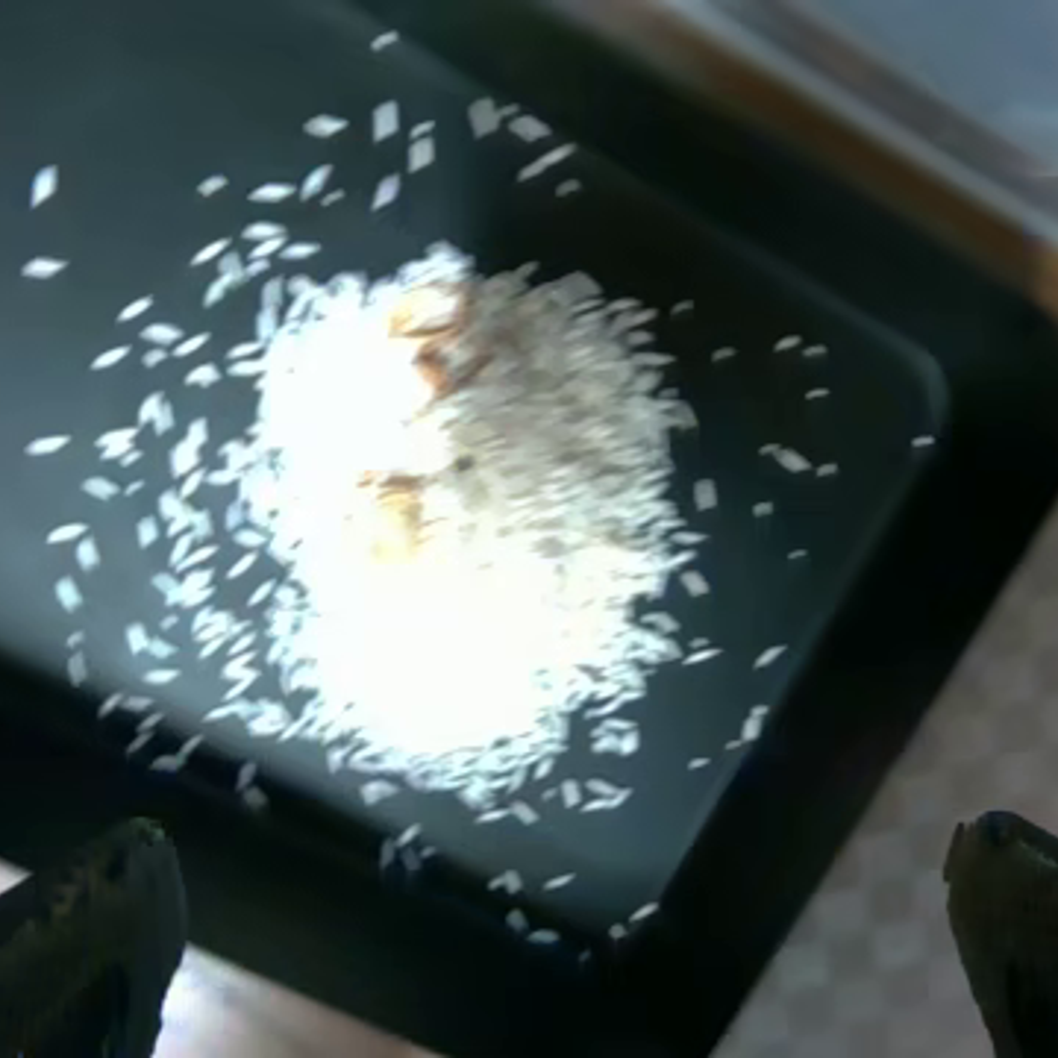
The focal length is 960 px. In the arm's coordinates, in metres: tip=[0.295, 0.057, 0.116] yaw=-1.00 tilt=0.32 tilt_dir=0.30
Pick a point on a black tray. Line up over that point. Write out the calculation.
Black tray: pixel (119, 89)
Spot straight below the gripper: (507, 603)
Gap right in the image ≈ -0.080 m
Gap up in the image ≈ 0.107 m
Image right, in the arm's axes = (cos(yaw), sin(yaw)) = (cos(-1.00), sin(-1.00)) = (0.540, -0.841)
Image up, in the arm's axes = (-sin(yaw), cos(yaw)) = (0.841, 0.540)
Move = gap right × image right + gap up × image up = -0.080 × (0.540, -0.841) + 0.107 × (0.841, 0.540) = (0.047, 0.125) m
Target = tip + move = (0.295, 0.057) + (0.047, 0.125) = (0.342, 0.182) m
Length of the move = √(0.047² + 0.125²) = 0.134 m
Lined up to begin with (within 0.02 m)? 0.134 ≥ 0.02, so no
